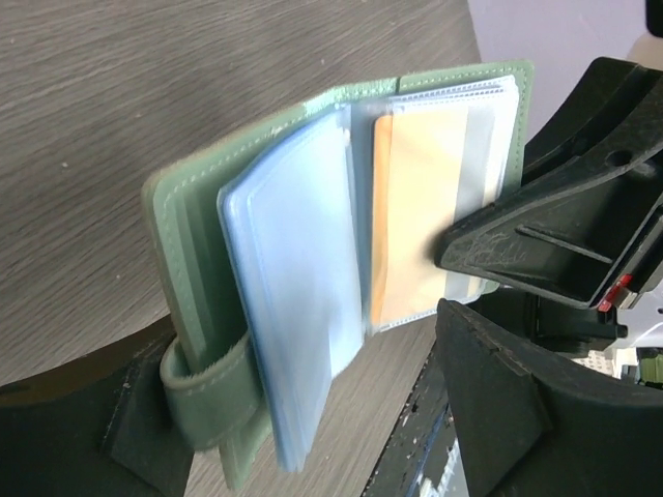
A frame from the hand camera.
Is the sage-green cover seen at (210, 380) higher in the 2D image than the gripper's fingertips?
nope
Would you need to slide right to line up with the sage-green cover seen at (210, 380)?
nope
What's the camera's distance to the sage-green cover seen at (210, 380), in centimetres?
9.3
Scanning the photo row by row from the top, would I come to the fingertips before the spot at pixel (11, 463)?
yep
